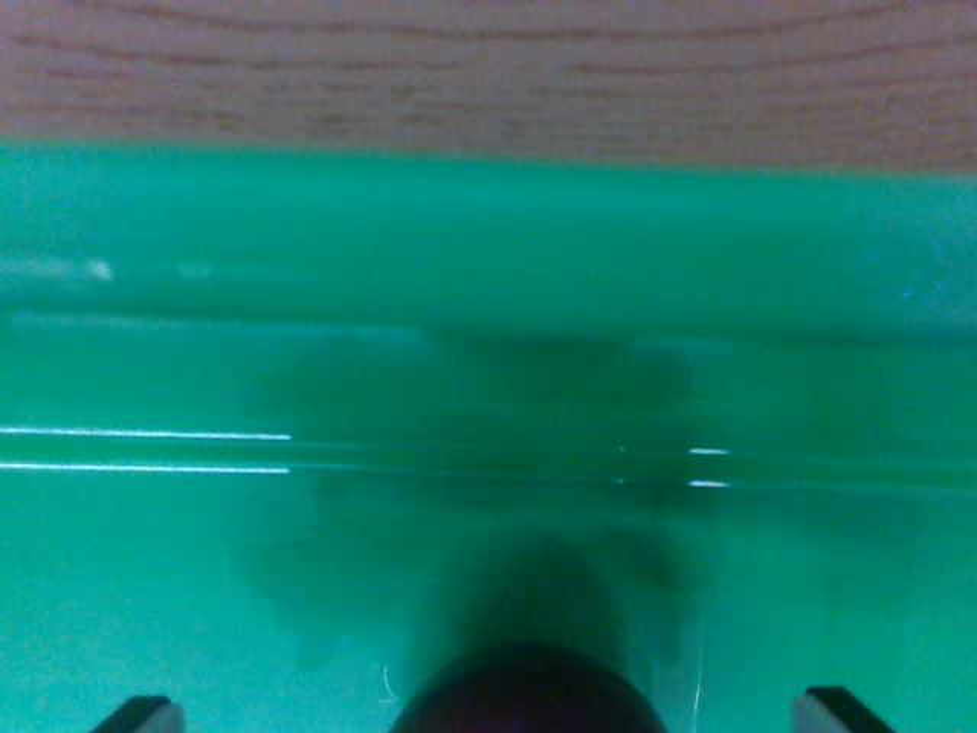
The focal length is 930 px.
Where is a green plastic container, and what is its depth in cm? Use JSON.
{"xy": [354, 420], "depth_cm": 18.8}
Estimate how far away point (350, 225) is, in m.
0.19
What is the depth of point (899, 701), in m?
0.19
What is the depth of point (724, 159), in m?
0.19
